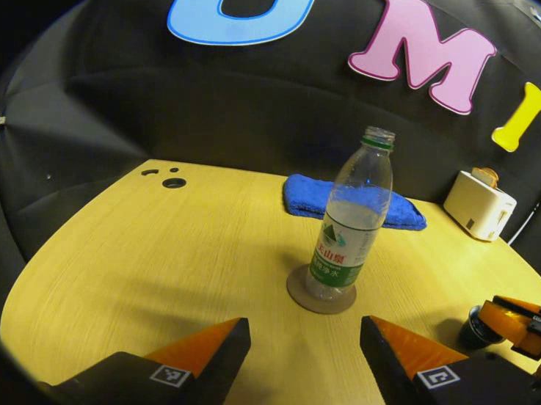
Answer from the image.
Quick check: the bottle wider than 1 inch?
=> yes
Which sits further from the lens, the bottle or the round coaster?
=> the round coaster
